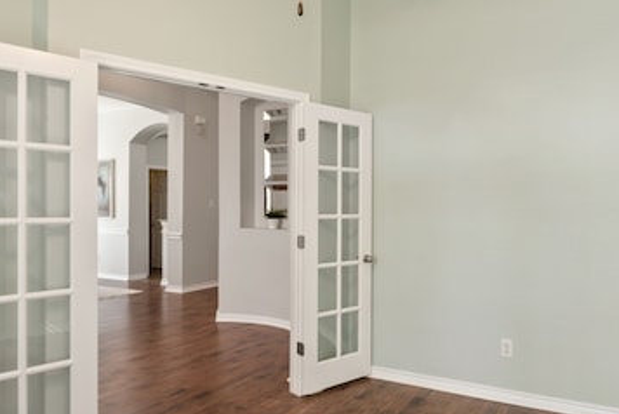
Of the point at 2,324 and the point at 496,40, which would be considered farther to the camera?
the point at 496,40

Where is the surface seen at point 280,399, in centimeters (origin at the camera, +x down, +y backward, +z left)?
(142, -345, 18)

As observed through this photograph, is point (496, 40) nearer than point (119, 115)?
Yes

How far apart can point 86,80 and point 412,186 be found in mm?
2227

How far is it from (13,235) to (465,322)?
2.79 metres

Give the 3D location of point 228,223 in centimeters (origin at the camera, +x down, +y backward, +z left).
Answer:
(22, -621, 97)

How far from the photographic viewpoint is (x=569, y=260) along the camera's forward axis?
2833 mm

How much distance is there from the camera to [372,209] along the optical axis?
383cm

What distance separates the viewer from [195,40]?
3088 millimetres

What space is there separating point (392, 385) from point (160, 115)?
7.17m

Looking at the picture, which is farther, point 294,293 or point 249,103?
point 249,103

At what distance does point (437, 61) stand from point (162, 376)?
3408 mm

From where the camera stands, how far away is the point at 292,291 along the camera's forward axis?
3.54 metres

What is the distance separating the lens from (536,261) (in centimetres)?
297

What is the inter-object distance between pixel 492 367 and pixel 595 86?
2.12 m

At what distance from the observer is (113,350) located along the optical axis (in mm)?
4904

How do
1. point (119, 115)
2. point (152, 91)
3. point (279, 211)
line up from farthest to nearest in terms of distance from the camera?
point (119, 115), point (152, 91), point (279, 211)

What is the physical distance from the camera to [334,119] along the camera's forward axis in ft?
11.8

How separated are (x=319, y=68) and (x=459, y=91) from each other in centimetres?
111

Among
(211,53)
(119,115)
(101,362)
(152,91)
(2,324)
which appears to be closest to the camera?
(2,324)

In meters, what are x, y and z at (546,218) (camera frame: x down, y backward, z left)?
(0.08, -2.93, -1.66)

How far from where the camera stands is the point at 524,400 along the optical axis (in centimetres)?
301

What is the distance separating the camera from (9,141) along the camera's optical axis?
8.28 ft
